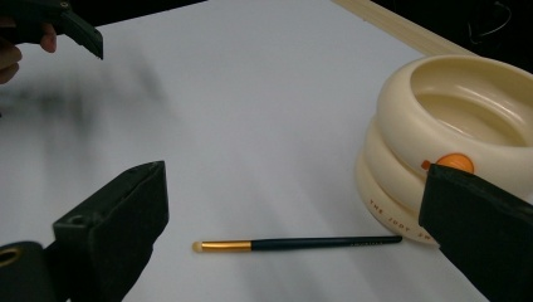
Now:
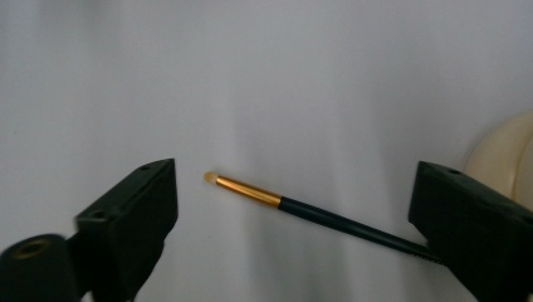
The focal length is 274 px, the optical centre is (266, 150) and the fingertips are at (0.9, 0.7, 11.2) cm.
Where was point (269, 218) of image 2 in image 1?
[246, 260]
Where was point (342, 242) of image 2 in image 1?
[305, 256]
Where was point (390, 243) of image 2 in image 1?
[336, 242]
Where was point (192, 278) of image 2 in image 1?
out of view
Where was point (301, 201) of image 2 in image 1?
[265, 239]
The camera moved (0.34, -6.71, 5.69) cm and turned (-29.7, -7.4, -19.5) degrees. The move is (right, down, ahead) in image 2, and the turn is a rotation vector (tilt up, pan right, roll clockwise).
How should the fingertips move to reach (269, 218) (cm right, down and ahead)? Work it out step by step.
Same point in image 1: (246, 260)
Lens distortion: small
Corrected for the turn = (246, 260) rotated by (29.7, 7.4, 19.5) degrees = (272, 108)
Shift in y = 108 - 218 = -110 px
Pixels from centre = 108 - 150 = -42 px
Depth = (focal length * move down - pixels from centre * move ahead) / shift = (274 * (-6.71) - (-42) * 5.69) / (-110) = (-1838.54 - (-238.98)) / (-110) = -1599.56 / (-110) = 14.5 cm
Right of the camera = (x - centre x) * depth / focal length = (269 - 266) * 14.5 / 274 = 0.2 cm
Down from the camera = (y - centre y) * depth / focal length = (218 - 150) * 14.5 / 274 = 3.6 cm
From the fingertips = (right, down, depth) - fingertips = (0.2, 3.6, 14.5) - (0.9, 0.7, 11.2) = (-0.7, 2.9, 3.3) cm
Between the fingers? no
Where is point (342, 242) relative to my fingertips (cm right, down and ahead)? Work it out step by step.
Same point in image 1: (305, 256)
Lens distortion: small
Corrected for the turn = (305, 256) rotated by (29.7, 7.4, 19.5) degrees = (326, 124)
Shift in y = 124 - 242 = -118 px
Pixels from centre = 124 - 150 = -26 px
Depth = (focal length * move down - pixels from centre * move ahead) / shift = (274 * (-6.71) - (-26) * 5.69) / (-118) = (-1838.54 - (-147.94)) / (-118) = -1690.6 / (-118) = 14.3 cm
Right of the camera = (x - centre x) * depth / focal length = (342 - 266) * 14.3 / 274 = 4.0 cm
Down from the camera = (y - centre y) * depth / focal length = (242 - 150) * 14.3 / 274 = 4.8 cm
From the fingertips = (right, down, depth) - fingertips = (4.0, 4.8, 14.3) - (0.9, 0.7, 11.2) = (3.1, 4.1, 3.1) cm
Between the fingers? no
